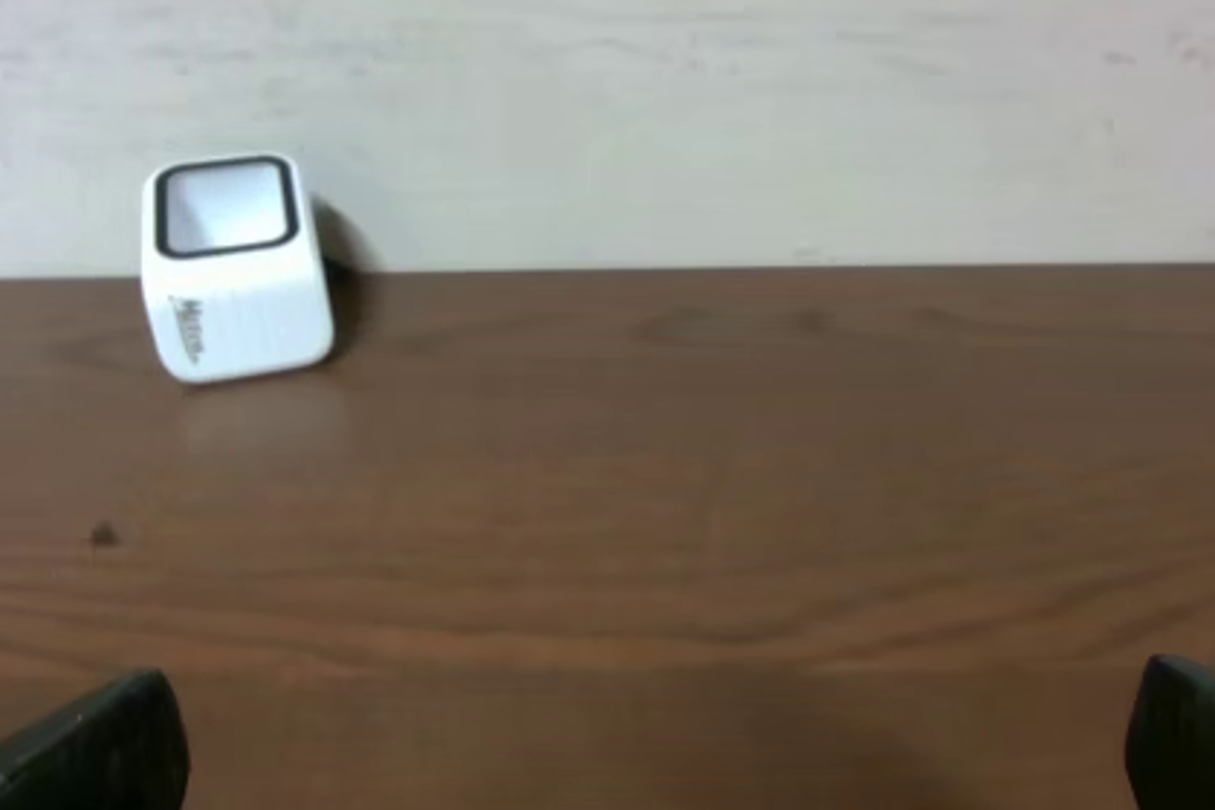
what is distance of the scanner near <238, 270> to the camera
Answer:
48 centimetres
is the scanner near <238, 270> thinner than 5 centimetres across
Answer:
no
